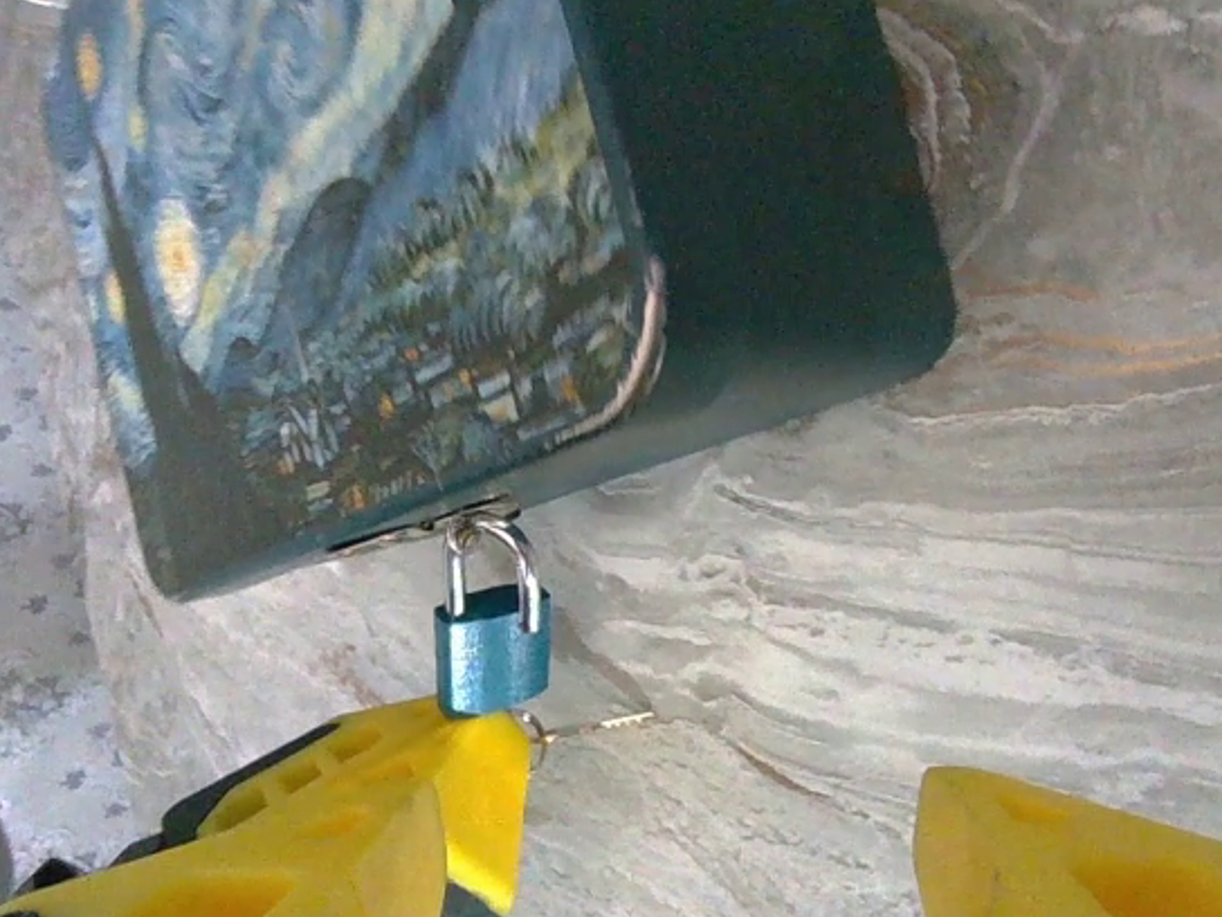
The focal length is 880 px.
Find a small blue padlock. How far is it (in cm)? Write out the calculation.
Location: (495, 632)
Edge pixels: (434, 616), (549, 616)
Size in the image = 549 - 434 = 115 px
Physical size ~ 2.4 cm
Distance = focal length * physical size / size in the image = 880 * 2.4 / 115 = 18.4 cm
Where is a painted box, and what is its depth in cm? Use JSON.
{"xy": [450, 228], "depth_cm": 10.6}
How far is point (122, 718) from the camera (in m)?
0.508
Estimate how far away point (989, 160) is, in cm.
13.5
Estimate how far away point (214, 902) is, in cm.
7.2
